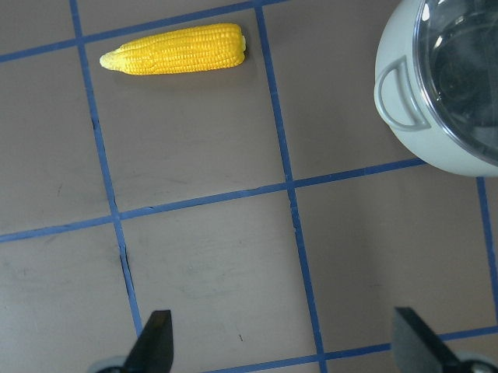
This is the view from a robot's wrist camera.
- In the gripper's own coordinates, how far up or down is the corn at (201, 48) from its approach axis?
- Up 19.3 cm.
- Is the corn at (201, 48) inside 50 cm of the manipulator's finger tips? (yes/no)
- Yes.
